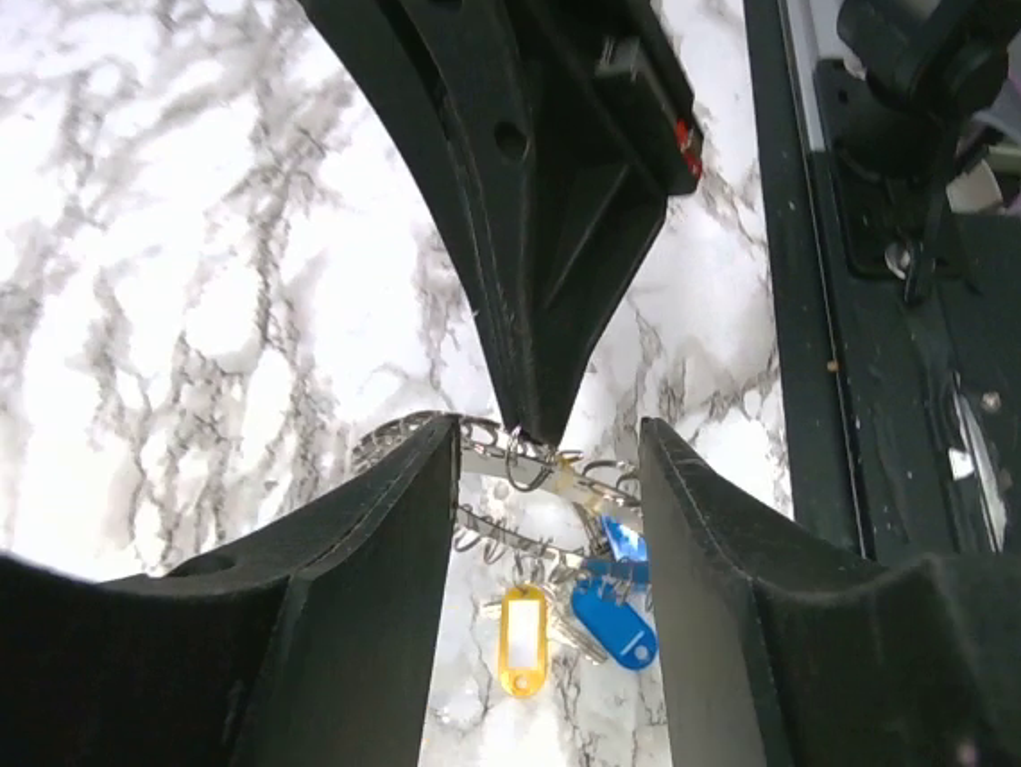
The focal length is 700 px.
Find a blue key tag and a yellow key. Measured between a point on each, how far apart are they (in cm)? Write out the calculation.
Blue key tag: pixel (615, 622), depth ≈ 32.9 cm
Yellow key: pixel (523, 651), depth ≈ 32.7 cm
Offset in the image plane ≈ 4.5 cm
Depth offset = 32.9 - 32.7 = 0.2 cm
Distance = √(offset in the image plane² + depth offset²) = √(4.5² + 0.2²) = 4.5 cm
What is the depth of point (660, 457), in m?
0.12
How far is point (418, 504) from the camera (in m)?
0.11
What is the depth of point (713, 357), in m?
0.41
